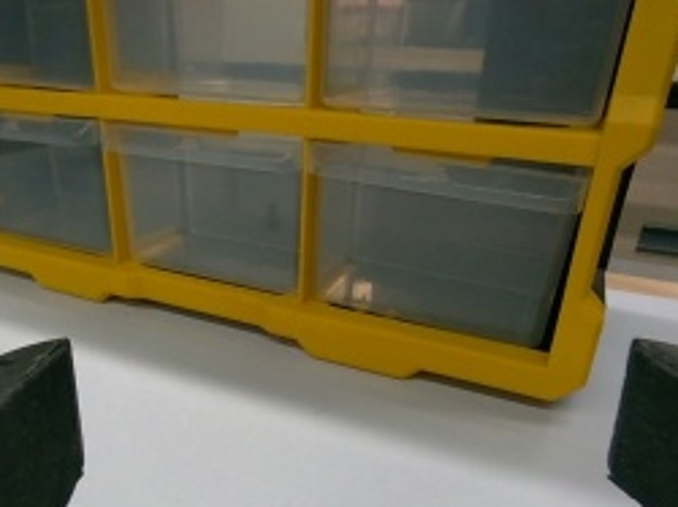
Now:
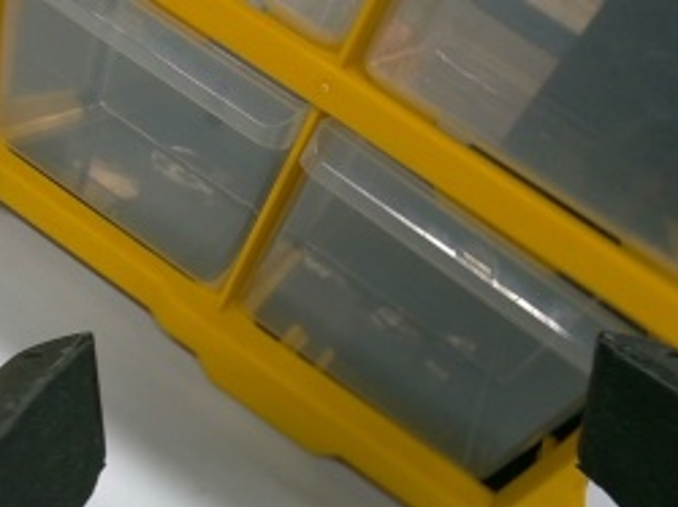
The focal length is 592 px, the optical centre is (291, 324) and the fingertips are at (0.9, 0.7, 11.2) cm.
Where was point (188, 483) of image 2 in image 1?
[323, 415]
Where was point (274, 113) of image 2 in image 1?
[283, 152]
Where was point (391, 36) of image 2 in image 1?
[334, 85]
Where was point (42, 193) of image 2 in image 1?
[169, 282]
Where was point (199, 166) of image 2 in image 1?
[263, 239]
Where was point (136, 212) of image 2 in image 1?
[229, 268]
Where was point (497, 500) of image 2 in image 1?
[549, 352]
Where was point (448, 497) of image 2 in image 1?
[510, 361]
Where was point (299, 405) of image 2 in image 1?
[381, 343]
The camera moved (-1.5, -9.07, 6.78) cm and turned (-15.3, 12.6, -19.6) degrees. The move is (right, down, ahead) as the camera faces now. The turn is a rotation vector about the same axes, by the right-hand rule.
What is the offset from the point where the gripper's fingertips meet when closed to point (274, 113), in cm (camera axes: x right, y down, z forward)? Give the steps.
In image 1: (283, 152)
Lens distortion: small
With the camera's turn undone = (283, 152) rotated by (15.3, -12.6, 19.6) degrees = (240, -56)
Shift in y = -56 - 113 = -169 px
Pixels from centre = -56 - 324 = -380 px
Depth = (focal length × move down - pixels from centre × move ahead) / shift = (592 × (-9.07) - (-380) × 6.78) / (-169) = (-5369.44 - (-2576.4)) / (-169) = -2793.04 / (-169) = 16.5 cm
Right of the camera = (x - centre x) × depth / focal length = (274 - 291) × 16.5 / 592 = -0.5 cm
Down from the camera = (y - centre y) × depth / focal length = (113 - 324) × 16.5 / 592 = -5.9 cm
From the fingertips = (right, down, depth) - fingertips = (-0.5, -5.9, 16.5) - (0.9, 0.7, 11.2) = (-1.4, -6.6, 5.3) cm
Would the fingertips close on that exact spot? no
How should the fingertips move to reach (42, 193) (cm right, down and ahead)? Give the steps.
In image 1: (169, 282)
Lens distortion: small
With the camera's turn undone = (169, 282) rotated by (15.3, -12.6, 19.6) degrees = (67, 39)
Shift in y = 39 - 193 = -154 px
Pixels from centre = 39 - 324 = -285 px
Depth = (focal length × move down - pixels from centre × move ahead) / shift = (592 × (-9.07) - (-285) × 6.78) / (-154) = (-5369.44 - (-1932.3)) / (-154) = -3437.14 / (-154) = 22.3 cm
Right of the camera = (x - centre x) × depth / focal length = (42 - 291) × 22.3 / 592 = -9.4 cm
Down from the camera = (y - centre y) × depth / focal length = (193 - 324) × 22.3 / 592 = -4.9 cm
From the fingertips = (right, down, depth) - fingertips = (-9.4, -4.9, 22.3) - (0.9, 0.7, 11.2) = (-10.3, -5.6, 11.1) cm
Would the fingertips close on that exact spot? no
